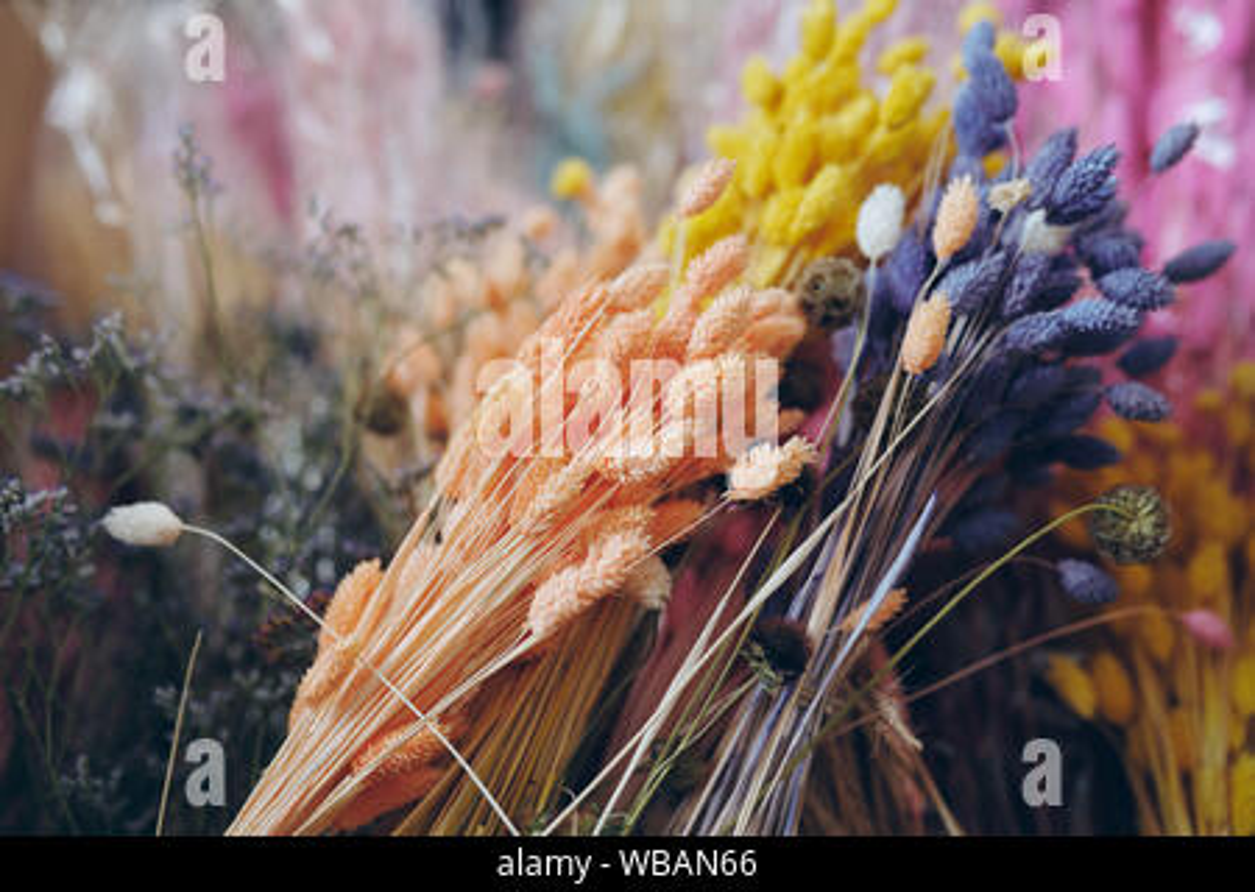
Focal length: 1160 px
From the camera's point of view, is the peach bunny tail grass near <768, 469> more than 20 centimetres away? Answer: yes
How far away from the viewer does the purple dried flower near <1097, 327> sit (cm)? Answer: It's 43 centimetres away.
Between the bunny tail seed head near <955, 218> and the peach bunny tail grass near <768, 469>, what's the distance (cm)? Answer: Straight line: 12 centimetres.
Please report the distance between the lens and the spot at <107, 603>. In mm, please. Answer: I'd estimate 509 millimetres.
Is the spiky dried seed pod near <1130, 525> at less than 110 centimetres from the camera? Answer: yes
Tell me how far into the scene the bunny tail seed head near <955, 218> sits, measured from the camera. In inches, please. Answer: The depth is 17 inches.
